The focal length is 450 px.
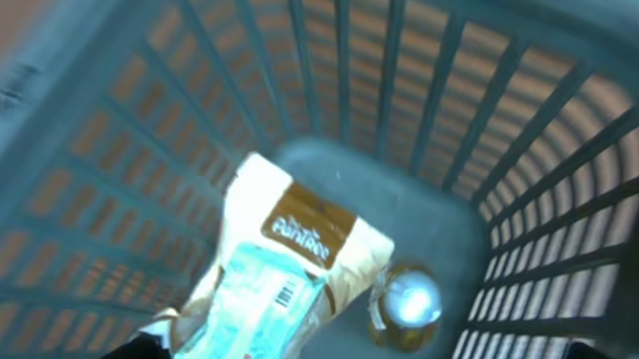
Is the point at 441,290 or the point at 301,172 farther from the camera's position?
the point at 301,172

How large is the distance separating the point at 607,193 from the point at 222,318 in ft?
0.92

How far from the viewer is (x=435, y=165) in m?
0.38

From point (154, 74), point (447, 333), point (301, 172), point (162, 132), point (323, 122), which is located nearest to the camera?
point (154, 74)

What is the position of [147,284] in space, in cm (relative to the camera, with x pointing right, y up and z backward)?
(-12.8, -7.9, -34.4)

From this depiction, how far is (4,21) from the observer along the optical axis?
39.2cm

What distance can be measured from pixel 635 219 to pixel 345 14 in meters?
0.20

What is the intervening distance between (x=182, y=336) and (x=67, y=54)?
0.24 metres

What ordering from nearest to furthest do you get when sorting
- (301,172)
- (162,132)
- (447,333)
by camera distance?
(162,132), (447,333), (301,172)

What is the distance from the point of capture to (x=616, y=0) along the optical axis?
192mm

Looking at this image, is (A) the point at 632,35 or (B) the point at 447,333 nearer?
(A) the point at 632,35

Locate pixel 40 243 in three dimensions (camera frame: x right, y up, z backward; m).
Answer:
(-0.142, -0.033, -0.239)

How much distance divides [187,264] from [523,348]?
10.50 inches

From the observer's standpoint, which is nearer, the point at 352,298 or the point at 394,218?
the point at 352,298

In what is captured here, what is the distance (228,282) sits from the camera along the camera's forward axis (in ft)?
1.18

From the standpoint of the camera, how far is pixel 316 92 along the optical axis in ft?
1.22

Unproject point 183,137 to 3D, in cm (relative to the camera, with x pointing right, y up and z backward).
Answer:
(-9.0, 2.7, -31.2)

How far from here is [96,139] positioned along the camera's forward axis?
0.24 metres

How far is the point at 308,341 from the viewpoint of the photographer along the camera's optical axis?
15.39 inches

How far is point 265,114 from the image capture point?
386 mm

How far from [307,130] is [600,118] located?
26.2cm

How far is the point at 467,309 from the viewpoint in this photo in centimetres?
37.3

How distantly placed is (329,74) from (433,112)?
0.274 ft
